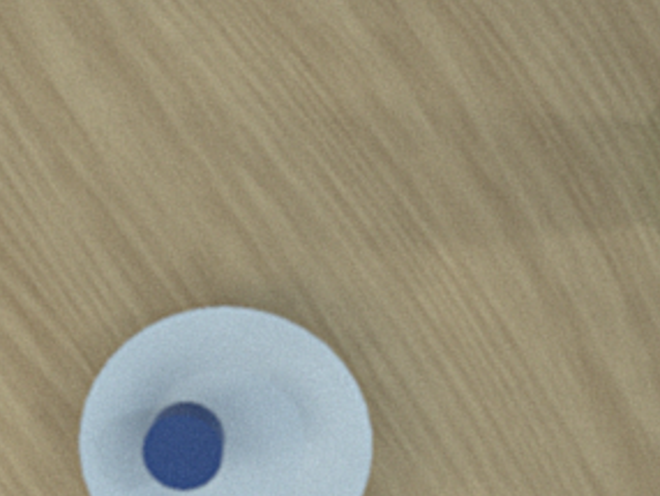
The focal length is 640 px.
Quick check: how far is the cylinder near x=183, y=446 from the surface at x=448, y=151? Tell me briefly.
I'd say 19.8 cm.

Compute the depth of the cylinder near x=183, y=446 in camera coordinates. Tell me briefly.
The camera is 28.5 cm from the cylinder near x=183, y=446.

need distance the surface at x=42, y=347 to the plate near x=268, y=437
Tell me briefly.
roughly 12.6 cm

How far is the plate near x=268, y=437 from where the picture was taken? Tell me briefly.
Roughly 31.5 cm.

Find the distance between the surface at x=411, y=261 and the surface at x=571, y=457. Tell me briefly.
I get 15.0 cm.

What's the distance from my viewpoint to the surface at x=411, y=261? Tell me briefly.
The surface at x=411, y=261 sits about 32.5 cm away.

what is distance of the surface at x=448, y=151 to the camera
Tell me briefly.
32.7 cm.

